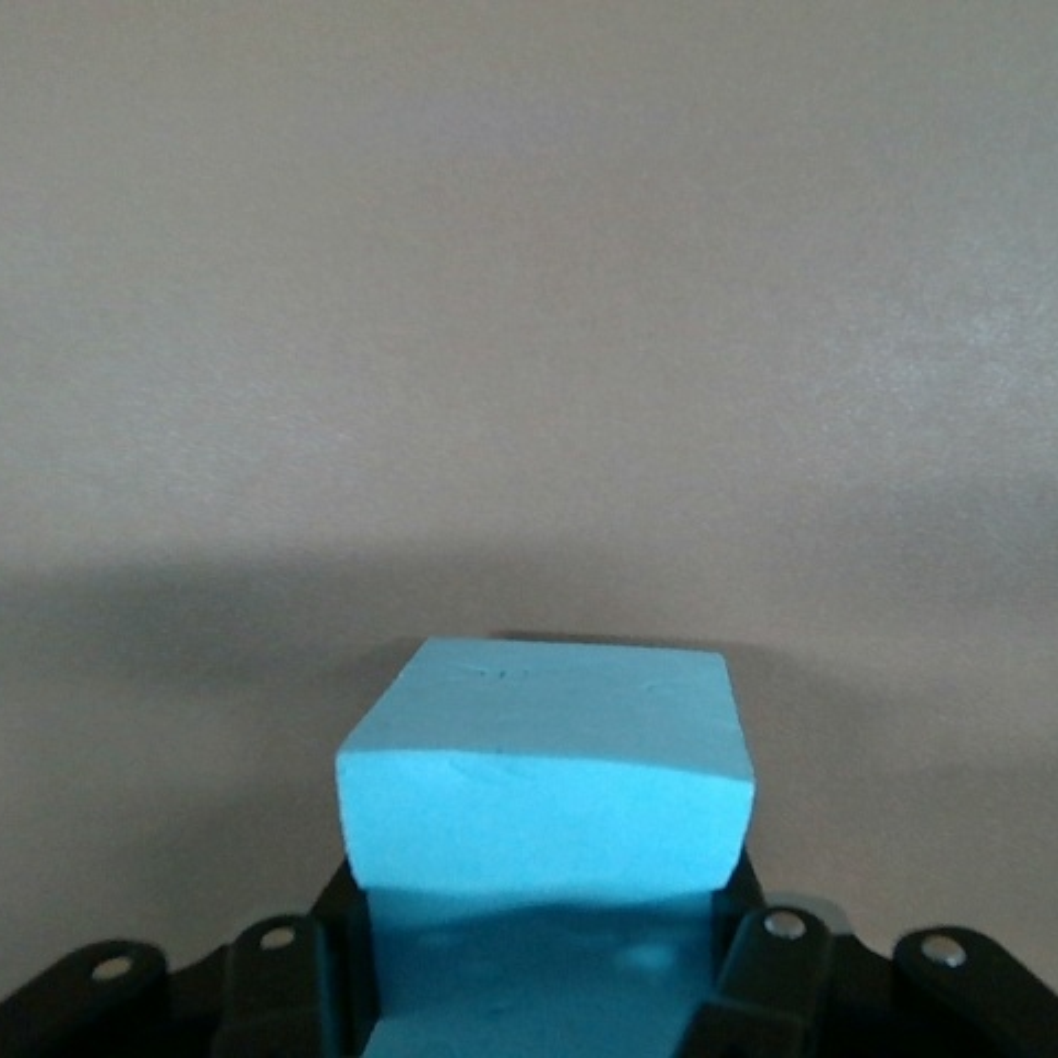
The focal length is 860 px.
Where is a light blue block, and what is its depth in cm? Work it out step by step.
Pixel: (519, 772)
Endpoints: (337, 766), (751, 782)
Span in pixels = √((751 - 337)² + (782 - 766)²) = 414 px
Physical span ≈ 5.9 cm
Depth = focal length · physical span / span in pixels = 860 · 5.9 / 414 = 12.3 cm
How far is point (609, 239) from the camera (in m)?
0.190
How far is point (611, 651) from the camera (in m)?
0.170
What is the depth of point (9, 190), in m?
0.198
